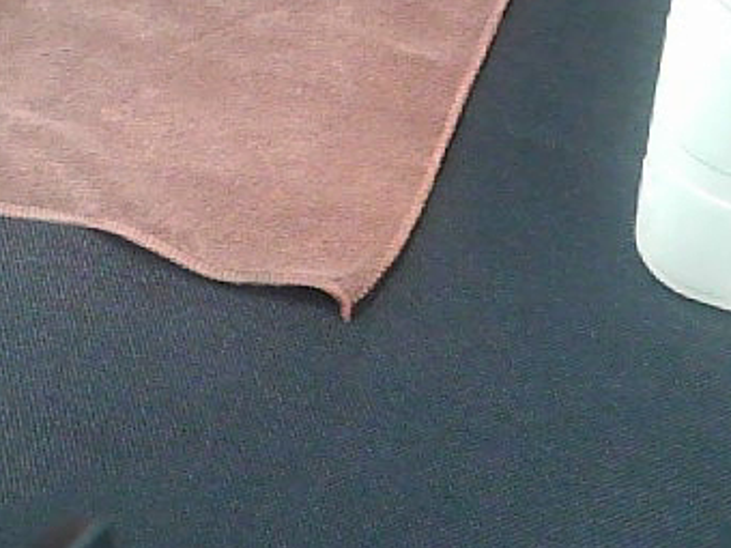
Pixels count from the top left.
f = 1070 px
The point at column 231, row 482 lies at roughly 382 mm from the camera.
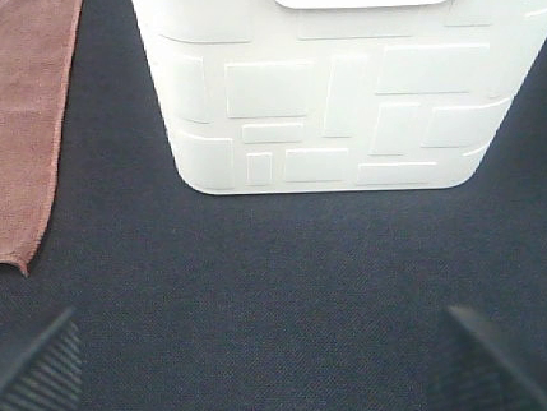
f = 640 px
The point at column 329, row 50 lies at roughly 350 mm from the camera.
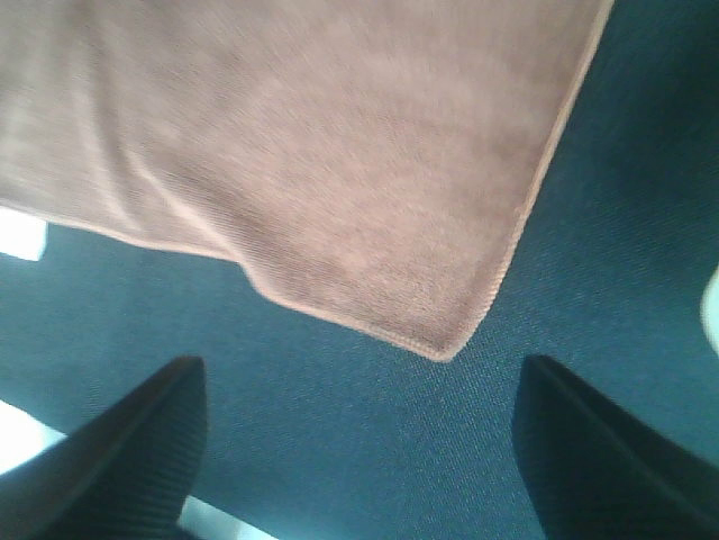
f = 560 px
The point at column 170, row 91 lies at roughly 299 mm from the camera.
